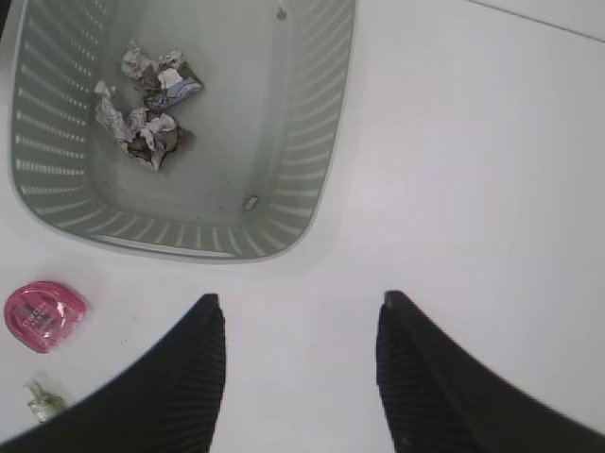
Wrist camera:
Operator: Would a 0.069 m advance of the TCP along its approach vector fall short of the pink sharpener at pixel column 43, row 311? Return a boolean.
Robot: True
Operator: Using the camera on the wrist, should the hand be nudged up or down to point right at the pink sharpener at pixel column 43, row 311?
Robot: Down
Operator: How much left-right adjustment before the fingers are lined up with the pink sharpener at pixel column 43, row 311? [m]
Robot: Left 0.152 m
